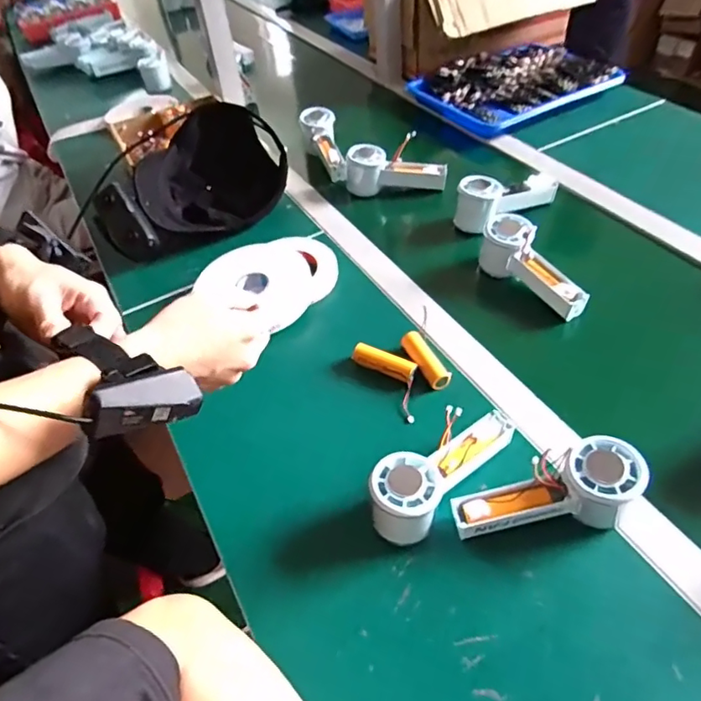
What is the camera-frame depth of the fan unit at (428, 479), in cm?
47.0
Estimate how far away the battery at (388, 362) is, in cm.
57.7
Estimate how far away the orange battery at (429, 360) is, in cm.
57.2
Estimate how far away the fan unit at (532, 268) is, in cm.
64.3
